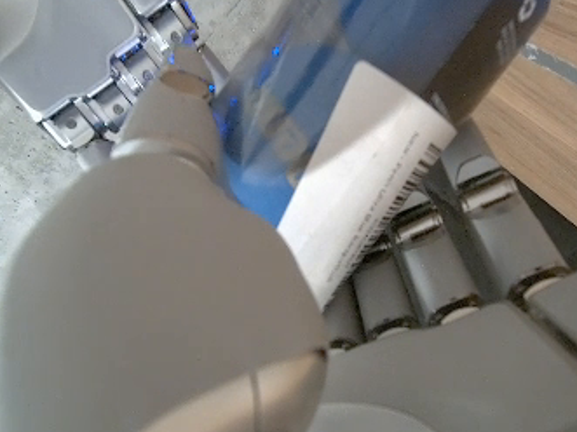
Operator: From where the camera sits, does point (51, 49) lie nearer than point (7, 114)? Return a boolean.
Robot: true
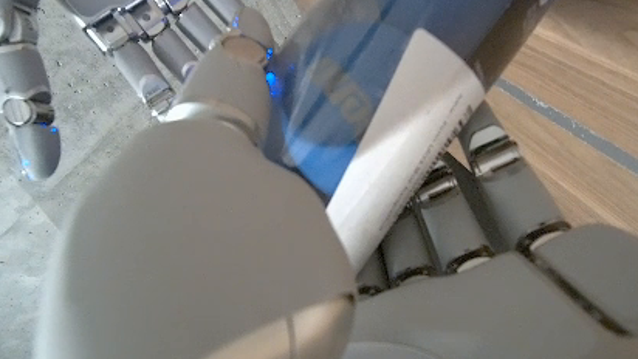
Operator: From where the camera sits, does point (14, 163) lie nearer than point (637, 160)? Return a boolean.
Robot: false
